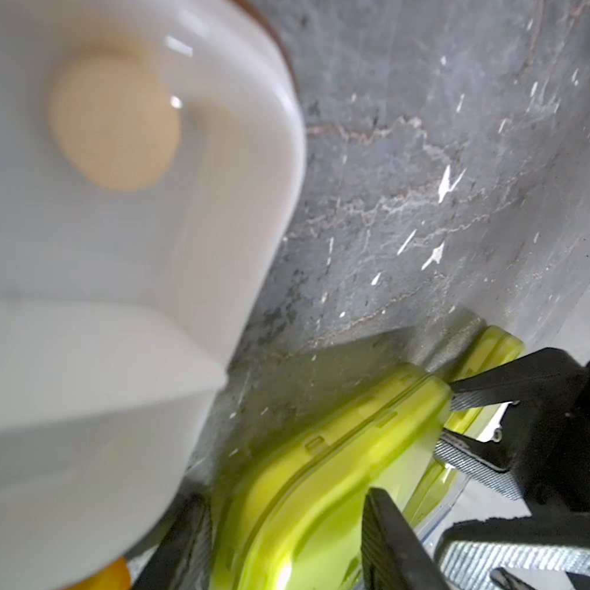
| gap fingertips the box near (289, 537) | 11 millimeters |
